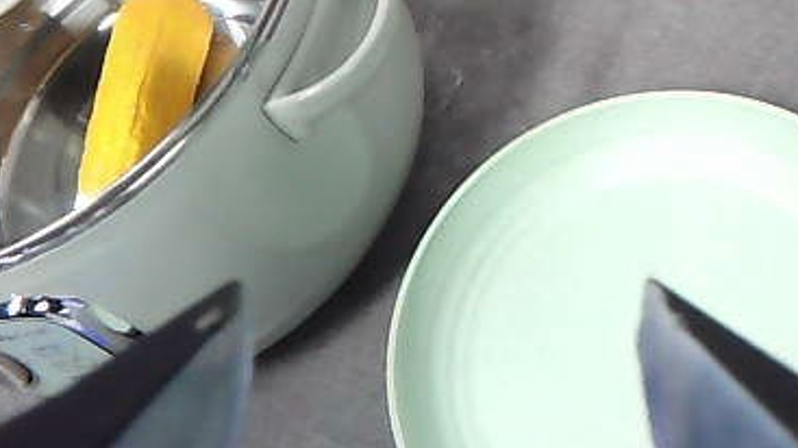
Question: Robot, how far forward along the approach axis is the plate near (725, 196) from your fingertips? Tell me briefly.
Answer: About 0.233 m, forward only.

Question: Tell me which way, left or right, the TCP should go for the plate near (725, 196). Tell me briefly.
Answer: Easy: right.

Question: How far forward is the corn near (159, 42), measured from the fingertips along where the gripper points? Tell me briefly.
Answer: Roughly 0.315 m.

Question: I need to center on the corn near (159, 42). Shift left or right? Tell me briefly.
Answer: Left, I think.

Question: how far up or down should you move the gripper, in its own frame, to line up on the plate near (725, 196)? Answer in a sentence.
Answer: Move 0.097 m down.

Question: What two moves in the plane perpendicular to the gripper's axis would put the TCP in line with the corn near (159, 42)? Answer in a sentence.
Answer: Go 0.130 m left and 0.058 m down.

